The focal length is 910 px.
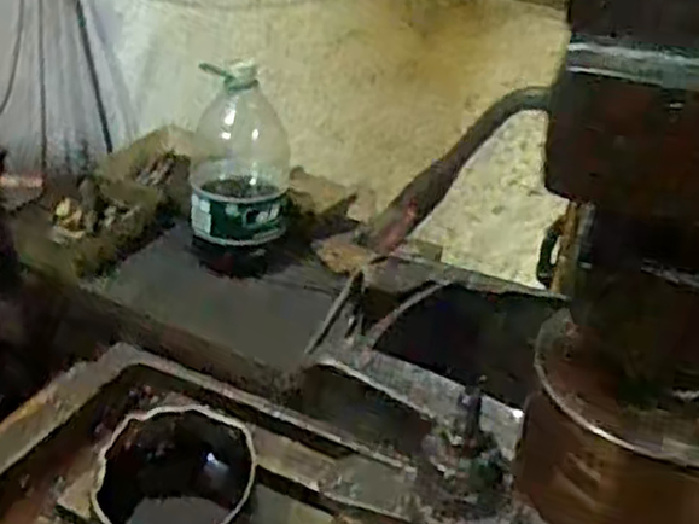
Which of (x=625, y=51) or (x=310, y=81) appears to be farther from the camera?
(x=310, y=81)

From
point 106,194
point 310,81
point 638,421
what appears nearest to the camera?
point 638,421

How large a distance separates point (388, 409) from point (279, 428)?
8.9 cm

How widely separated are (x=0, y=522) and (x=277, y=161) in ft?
3.37

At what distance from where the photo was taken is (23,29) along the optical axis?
2108mm

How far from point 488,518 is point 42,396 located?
360 mm

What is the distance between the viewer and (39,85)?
2.17 metres

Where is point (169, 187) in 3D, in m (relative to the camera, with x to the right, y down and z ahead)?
(-0.372, -0.154, 1.853)

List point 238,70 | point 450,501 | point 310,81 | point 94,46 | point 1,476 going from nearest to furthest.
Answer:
point 450,501, point 1,476, point 238,70, point 310,81, point 94,46

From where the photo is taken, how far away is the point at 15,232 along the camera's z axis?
167.1 cm

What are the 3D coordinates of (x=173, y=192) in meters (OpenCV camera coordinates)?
(-0.363, -0.143, 1.846)

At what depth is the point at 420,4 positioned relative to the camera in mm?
1715

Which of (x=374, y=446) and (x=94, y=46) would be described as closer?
(x=374, y=446)

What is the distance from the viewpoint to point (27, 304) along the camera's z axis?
5.713ft

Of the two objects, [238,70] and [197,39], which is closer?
[238,70]

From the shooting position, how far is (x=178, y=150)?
6.593ft

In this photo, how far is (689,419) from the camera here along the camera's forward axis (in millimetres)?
431

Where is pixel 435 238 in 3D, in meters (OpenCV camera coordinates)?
(0.175, -0.049, 1.888)

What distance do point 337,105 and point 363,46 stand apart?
141mm

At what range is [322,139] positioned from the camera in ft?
6.39

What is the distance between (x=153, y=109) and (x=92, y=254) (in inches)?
24.19

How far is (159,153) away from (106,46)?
1.179 feet

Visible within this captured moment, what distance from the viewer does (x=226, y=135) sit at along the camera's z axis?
1.55 meters
